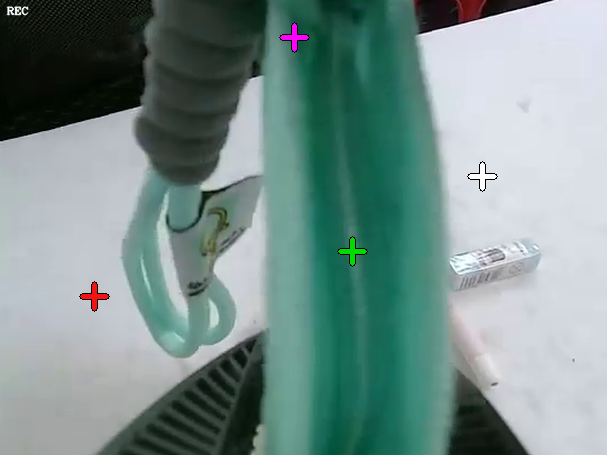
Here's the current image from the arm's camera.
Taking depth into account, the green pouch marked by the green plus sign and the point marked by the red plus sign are 0.271 meters apart.
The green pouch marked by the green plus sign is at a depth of 0.074 meters.
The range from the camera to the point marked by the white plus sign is 0.385 meters.
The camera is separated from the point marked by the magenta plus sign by 0.077 meters.
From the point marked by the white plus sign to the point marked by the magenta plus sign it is 0.337 meters.
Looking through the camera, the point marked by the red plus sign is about 0.307 meters away.
